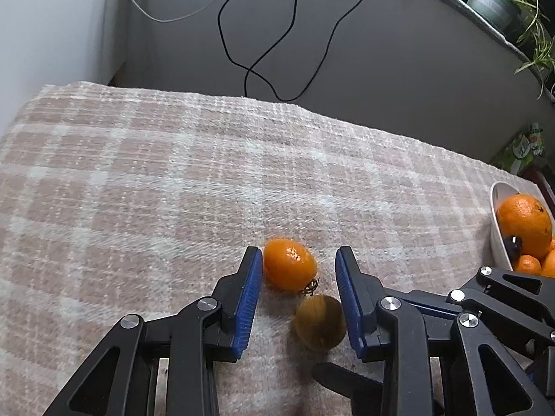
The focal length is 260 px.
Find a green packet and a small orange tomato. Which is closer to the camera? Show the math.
Green packet: at (515, 157), depth ≈ 73.8 cm
Small orange tomato: at (289, 261), depth ≈ 12.1 cm
Depths: 12.1 < 73.8
Answer: small orange tomato
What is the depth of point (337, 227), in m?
0.16
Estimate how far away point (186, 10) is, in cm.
33.7
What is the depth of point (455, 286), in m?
0.17
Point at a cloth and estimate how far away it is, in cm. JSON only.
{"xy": [115, 204], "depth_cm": 11.9}
